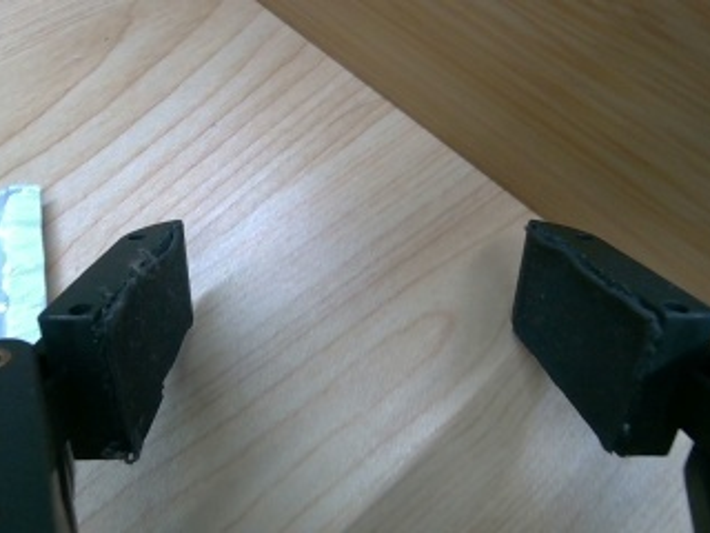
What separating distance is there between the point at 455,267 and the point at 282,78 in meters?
0.07

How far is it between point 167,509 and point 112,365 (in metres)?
0.04

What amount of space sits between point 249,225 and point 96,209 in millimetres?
37

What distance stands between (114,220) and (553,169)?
3.90 inches

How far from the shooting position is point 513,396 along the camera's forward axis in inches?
3.88

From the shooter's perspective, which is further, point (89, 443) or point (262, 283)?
point (262, 283)

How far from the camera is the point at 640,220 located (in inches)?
3.87

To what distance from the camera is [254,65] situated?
0.13 metres

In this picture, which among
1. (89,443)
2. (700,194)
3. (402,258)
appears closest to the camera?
(89,443)

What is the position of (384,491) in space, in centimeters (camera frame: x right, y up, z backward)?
(0.5, -4.2, -8.9)

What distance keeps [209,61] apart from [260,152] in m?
0.04

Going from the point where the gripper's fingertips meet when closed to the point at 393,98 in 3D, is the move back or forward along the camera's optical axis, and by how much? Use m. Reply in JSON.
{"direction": "forward", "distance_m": 0.019}

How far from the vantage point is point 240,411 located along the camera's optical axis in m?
0.09

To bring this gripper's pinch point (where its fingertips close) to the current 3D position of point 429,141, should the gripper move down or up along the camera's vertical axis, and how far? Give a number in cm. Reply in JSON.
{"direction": "up", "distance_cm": 2.7}

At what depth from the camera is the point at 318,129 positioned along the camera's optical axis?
0.406 ft

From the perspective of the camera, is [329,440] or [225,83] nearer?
[329,440]

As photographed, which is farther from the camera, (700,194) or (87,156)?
(87,156)

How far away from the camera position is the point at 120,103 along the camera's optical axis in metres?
0.12

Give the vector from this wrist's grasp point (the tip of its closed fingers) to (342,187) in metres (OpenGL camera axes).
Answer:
(0.000, 0.014, -0.009)

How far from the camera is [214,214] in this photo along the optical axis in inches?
4.39

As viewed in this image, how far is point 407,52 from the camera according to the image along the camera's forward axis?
0.372 ft

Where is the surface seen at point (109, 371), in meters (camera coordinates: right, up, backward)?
(-0.033, -0.014, -0.062)

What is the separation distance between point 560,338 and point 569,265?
1.3cm

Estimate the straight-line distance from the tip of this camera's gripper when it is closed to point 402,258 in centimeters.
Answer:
1.4

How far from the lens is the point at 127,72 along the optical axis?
5.06 inches

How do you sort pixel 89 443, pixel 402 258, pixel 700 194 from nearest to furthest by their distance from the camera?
pixel 89 443 < pixel 700 194 < pixel 402 258

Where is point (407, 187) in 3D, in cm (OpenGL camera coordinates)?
(1.2, 1.9, -11.8)
